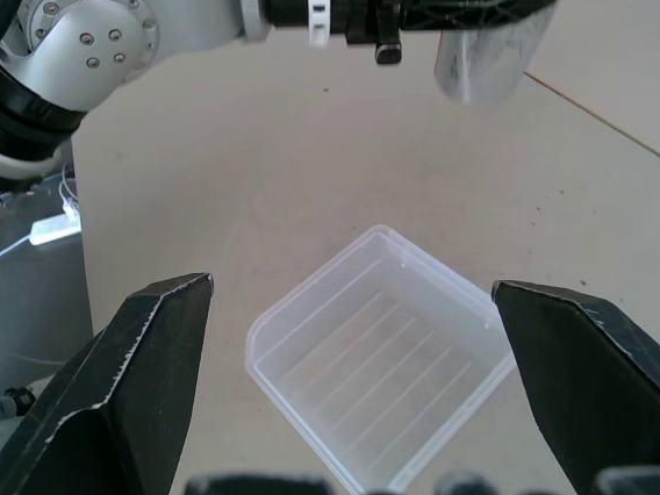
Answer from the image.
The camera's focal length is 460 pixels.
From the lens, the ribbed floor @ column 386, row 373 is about twenty-five centimetres away.
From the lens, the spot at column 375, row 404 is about twenty-four centimetres away.
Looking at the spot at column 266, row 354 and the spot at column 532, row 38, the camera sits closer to the spot at column 532, row 38.
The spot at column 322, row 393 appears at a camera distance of twenty-four centimetres.
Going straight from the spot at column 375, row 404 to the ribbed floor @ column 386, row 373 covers two centimetres.
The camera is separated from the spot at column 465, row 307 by twenty-five centimetres.
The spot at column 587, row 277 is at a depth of twenty-seven centimetres.
